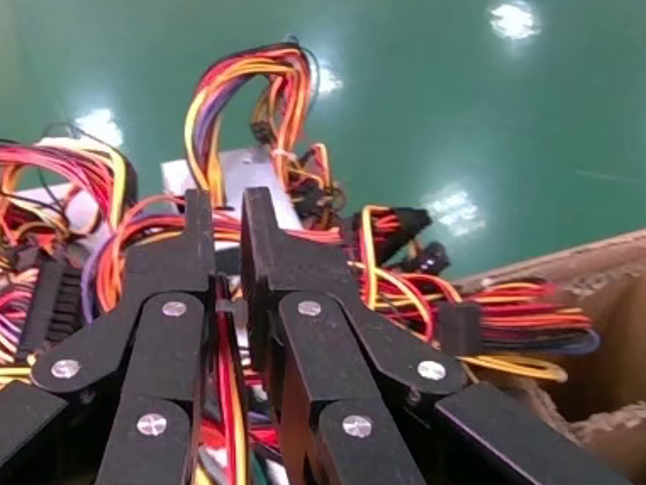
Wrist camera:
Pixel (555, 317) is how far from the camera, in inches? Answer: 14.7
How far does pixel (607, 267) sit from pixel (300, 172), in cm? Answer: 20.4
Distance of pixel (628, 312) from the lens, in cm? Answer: 50.4
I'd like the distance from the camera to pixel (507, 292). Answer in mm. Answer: 382
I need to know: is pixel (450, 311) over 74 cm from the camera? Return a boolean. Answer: False
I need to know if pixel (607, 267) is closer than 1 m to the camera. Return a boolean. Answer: True
